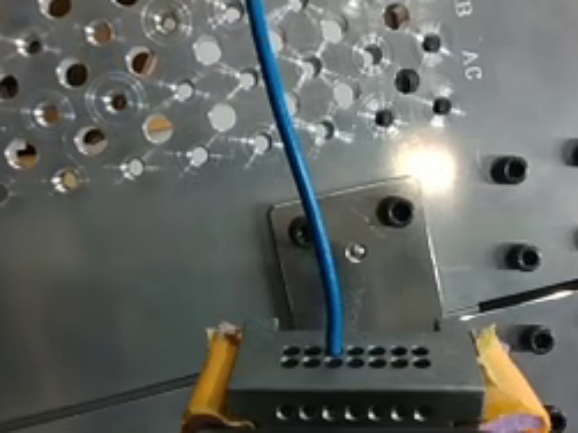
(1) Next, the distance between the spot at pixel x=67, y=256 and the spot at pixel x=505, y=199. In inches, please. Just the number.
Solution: 5.6
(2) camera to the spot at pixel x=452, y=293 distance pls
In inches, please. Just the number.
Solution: 9.1
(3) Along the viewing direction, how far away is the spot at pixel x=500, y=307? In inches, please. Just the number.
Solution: 9.3
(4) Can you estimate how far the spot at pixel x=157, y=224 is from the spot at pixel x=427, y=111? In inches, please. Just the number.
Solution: 3.7
